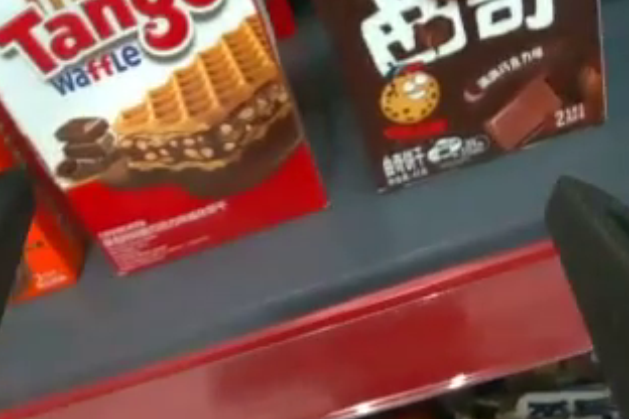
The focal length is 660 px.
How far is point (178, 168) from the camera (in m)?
0.259
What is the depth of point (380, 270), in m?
0.239
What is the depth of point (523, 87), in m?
0.239
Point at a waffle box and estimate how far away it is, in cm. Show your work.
Position in the image: (97, 1)
Endpoints: (15, 117), (267, 24)
Span in the image = √((267 − 15)² + (117 − 24)²) = 269 px
True span ≈ 9.7 cm
Depth = focal length × true span / span in the image = 660 × 9.7 / 269 = 23.8 cm
